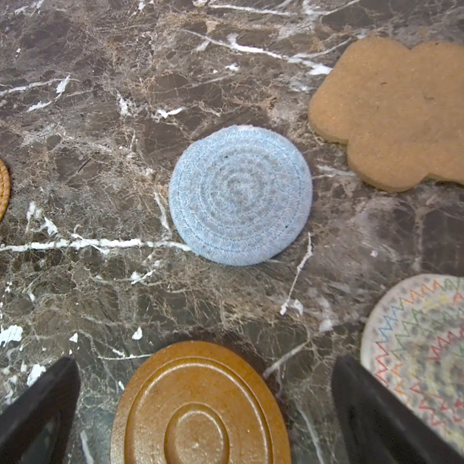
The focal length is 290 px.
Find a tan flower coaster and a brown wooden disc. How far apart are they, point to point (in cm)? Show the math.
Tan flower coaster: pixel (414, 108), depth ≈ 20.3 cm
Brown wooden disc: pixel (198, 409), depth ≈ 17.9 cm
Difference across the image ≈ 23.8 cm
Depth difference = 20.3 − 17.9 = 2.4 cm
Total distance = √(difference across the image² + depth difference²) = √(23.8² + 2.4²) = 23.9 cm
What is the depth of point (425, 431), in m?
0.062
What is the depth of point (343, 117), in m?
0.213
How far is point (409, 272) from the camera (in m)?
0.179
